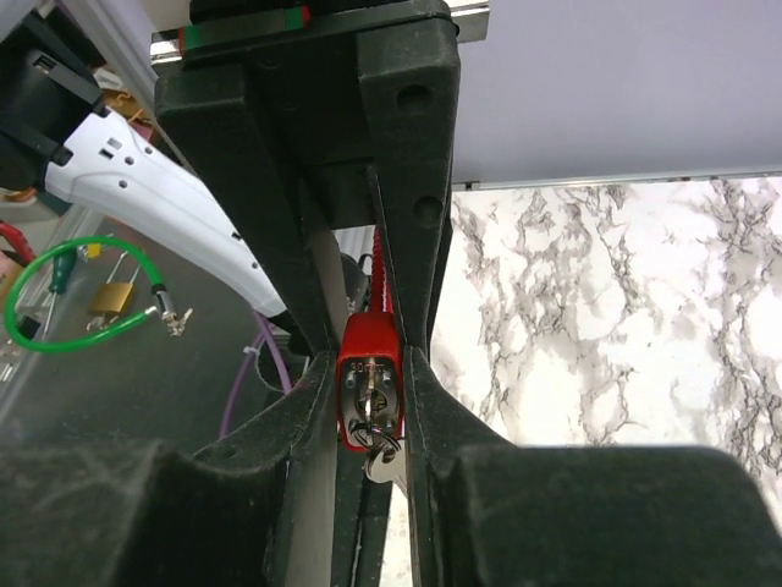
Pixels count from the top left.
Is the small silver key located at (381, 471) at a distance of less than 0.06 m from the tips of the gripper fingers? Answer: yep
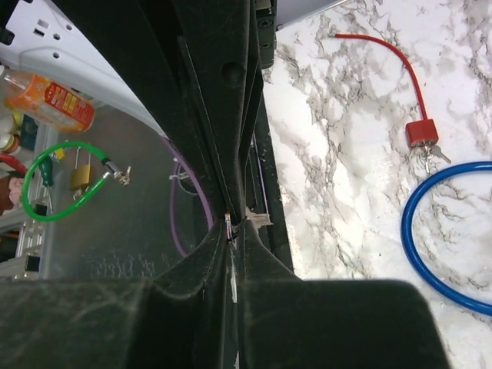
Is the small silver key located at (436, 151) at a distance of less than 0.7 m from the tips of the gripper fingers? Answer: yep
